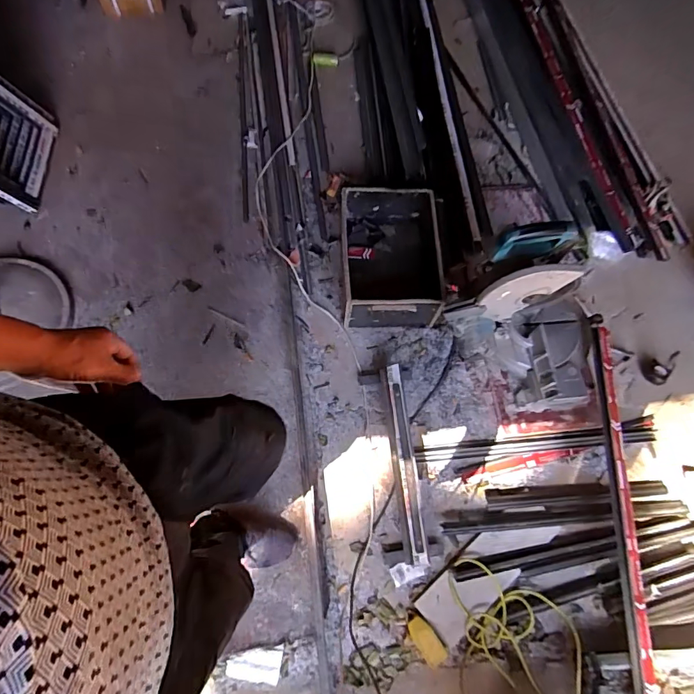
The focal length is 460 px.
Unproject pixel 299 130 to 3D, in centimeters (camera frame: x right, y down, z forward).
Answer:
(-17.1, -78.2, 160.8)

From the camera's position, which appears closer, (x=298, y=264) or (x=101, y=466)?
(x=101, y=466)

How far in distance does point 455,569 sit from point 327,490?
37.8cm

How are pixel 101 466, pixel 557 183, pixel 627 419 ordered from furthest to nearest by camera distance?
pixel 557 183, pixel 627 419, pixel 101 466

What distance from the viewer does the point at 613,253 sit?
145.5cm

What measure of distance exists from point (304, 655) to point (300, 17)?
209.0 cm

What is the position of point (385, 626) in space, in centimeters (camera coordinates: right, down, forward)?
(9.5, 67.6, 115.2)

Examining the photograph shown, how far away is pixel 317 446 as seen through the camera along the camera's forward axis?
1.296 meters

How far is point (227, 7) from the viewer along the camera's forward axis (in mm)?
1689

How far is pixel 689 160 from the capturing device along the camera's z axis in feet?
6.259

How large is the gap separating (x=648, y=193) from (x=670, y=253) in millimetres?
224

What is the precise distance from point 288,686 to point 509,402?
899 millimetres

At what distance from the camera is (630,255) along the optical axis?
1.457 metres

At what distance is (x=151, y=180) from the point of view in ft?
4.956

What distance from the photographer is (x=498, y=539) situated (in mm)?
1196

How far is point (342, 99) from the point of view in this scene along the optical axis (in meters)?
1.655

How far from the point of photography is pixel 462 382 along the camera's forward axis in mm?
1346

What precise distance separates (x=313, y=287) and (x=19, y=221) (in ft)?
3.070

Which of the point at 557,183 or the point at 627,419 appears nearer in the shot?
the point at 627,419

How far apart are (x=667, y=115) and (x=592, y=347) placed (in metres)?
1.375

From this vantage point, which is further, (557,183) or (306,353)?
(557,183)

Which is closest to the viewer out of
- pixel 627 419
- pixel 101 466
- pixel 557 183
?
pixel 101 466

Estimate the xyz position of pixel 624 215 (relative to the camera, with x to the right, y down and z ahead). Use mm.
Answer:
(904, -432, 1458)
